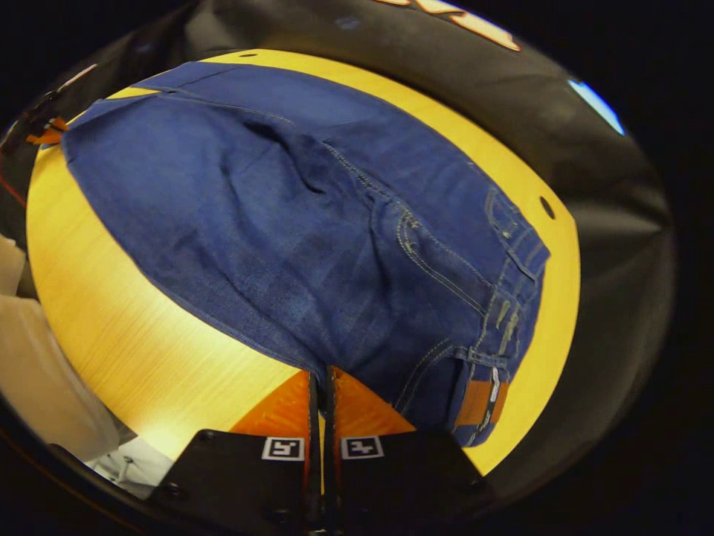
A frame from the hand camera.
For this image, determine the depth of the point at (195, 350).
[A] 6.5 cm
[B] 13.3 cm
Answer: B
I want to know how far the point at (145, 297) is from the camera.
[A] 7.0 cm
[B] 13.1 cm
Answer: B
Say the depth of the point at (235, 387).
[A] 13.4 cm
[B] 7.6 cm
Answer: A
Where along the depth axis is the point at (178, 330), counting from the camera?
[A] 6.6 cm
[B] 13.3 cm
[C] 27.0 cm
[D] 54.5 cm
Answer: B
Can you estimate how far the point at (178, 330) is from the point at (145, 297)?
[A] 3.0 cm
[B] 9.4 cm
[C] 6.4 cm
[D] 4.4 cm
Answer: D
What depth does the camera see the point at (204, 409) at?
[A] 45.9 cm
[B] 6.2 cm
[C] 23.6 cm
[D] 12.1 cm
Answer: D
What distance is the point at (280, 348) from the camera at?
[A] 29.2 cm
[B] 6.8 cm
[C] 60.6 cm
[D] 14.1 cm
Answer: D
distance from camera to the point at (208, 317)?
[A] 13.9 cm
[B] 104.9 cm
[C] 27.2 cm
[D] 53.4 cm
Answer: A
